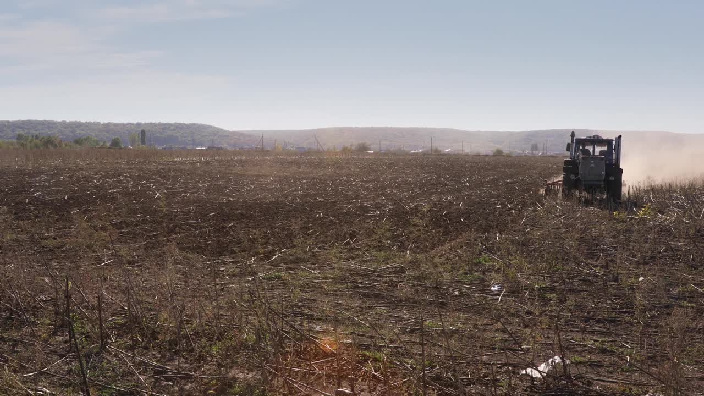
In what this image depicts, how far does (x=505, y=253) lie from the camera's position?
11039mm

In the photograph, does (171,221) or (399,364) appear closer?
(399,364)

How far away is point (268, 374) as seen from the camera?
5656mm

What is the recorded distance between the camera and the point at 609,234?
1280 cm

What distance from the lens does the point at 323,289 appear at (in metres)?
8.88

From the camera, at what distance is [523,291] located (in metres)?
8.69

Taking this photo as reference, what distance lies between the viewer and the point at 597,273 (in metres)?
9.62

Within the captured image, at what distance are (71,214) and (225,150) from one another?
2389 inches

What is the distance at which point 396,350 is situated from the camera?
6.19 meters

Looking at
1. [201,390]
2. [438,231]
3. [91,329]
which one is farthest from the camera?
[438,231]

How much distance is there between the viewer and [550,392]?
5.25m

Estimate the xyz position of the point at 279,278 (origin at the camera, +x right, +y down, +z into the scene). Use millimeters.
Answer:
(-1273, 1398, 9641)

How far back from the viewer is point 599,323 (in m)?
7.23

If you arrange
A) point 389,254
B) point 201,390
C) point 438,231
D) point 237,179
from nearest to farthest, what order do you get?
point 201,390 < point 389,254 < point 438,231 < point 237,179

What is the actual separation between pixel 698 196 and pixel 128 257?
57.7ft

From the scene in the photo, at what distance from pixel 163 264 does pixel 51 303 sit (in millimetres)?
2446

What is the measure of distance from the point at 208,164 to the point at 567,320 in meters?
38.3

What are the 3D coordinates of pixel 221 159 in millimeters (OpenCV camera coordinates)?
(-12518, -3663, 52875)

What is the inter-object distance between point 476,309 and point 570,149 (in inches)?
589

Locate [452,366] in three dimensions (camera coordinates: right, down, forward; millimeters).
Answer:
(941, 1572, 5145)

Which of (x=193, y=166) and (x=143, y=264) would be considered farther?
(x=193, y=166)

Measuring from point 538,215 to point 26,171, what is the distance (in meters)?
27.8

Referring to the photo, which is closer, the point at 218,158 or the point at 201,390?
the point at 201,390
